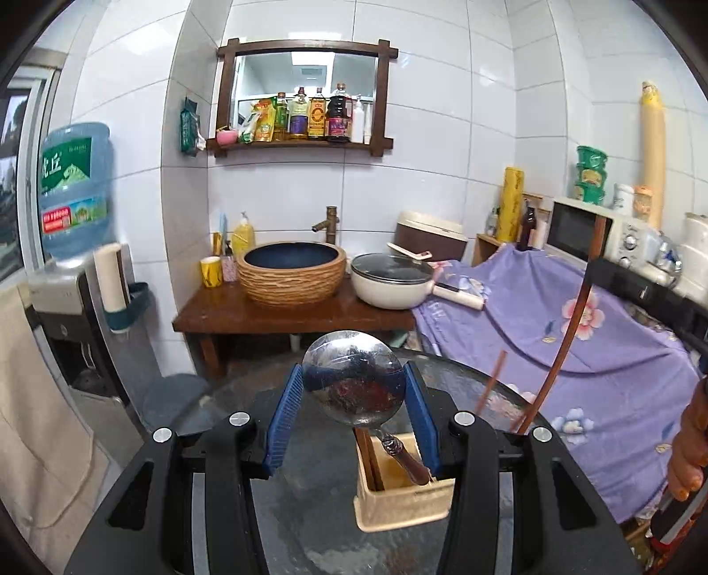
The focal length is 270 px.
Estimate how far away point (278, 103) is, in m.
0.83
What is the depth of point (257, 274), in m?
0.78
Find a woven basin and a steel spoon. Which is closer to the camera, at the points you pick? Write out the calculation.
Woven basin: pixel (291, 274), depth: about 76.8 cm
Steel spoon: pixel (354, 385), depth: about 11.4 cm
Depths: 11.4 < 76.8
Closer to the camera: steel spoon
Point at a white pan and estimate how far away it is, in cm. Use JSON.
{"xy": [390, 283], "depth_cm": 80.9}
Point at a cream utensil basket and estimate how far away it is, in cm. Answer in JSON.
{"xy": [398, 500], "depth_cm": 21.7}
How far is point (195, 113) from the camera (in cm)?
68.0
